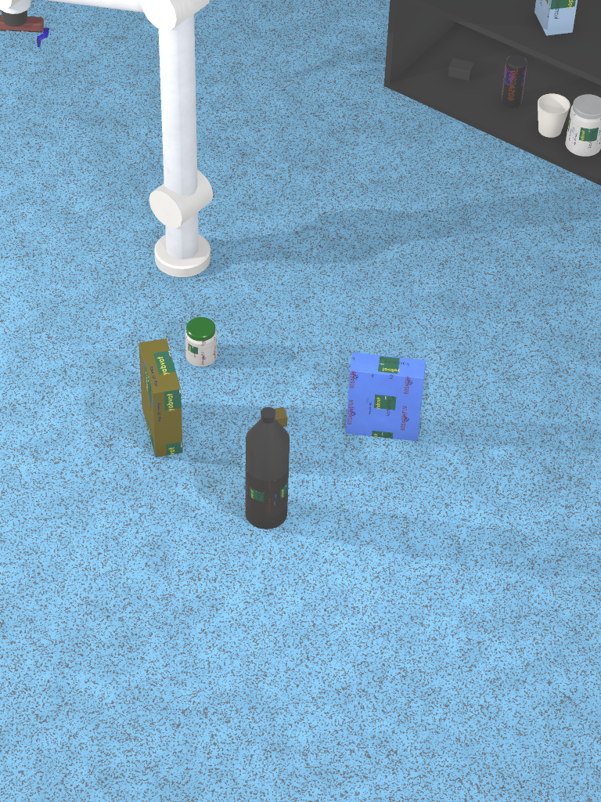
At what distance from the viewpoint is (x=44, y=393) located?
14.213ft

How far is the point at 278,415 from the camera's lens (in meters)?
4.265

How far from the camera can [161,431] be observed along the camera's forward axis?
13.640 feet

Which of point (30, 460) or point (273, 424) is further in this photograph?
point (30, 460)

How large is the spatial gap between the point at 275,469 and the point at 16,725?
71.4cm

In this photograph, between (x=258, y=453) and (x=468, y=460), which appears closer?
(x=258, y=453)

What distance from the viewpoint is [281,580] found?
13.128ft

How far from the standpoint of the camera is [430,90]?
505.3 centimetres

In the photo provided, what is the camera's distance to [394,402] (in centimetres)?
418.2

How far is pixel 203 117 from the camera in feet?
16.347

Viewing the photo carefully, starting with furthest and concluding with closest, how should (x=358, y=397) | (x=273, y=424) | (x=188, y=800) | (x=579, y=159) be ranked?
1. (x=579, y=159)
2. (x=358, y=397)
3. (x=273, y=424)
4. (x=188, y=800)

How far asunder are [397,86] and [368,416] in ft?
3.895

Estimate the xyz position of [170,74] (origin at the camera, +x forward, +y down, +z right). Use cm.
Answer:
(418.6, -69.2, -27.4)

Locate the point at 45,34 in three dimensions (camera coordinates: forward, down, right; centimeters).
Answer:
(452.5, -83.8, -58.3)

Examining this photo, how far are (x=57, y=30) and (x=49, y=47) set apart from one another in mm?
72

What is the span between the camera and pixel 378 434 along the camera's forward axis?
4263mm

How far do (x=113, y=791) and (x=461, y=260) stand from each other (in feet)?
5.311
